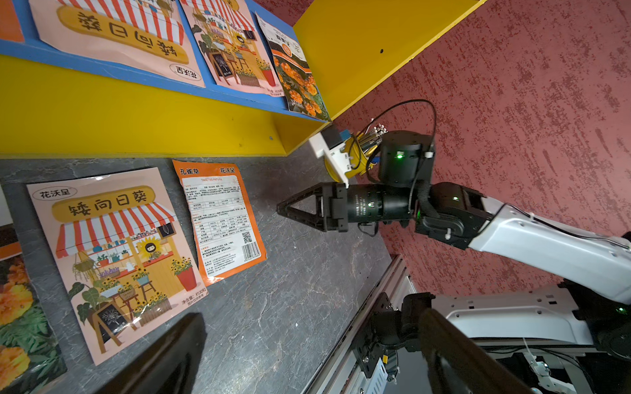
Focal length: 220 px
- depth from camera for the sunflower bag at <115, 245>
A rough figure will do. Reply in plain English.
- The estimated depth of the sunflower bag at <115, 245> from the camera is 0.24 metres.
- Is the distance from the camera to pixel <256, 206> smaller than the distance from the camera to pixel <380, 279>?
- Yes
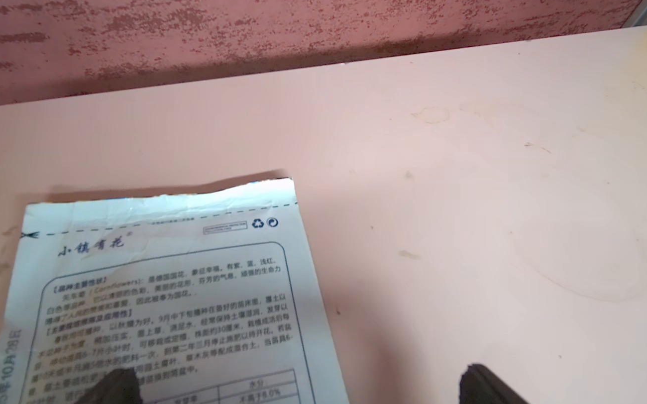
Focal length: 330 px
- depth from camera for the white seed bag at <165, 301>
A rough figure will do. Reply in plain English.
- The estimated depth of the white seed bag at <165, 301> from the camera is 0.11 metres.
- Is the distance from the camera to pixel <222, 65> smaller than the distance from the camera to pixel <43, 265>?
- No
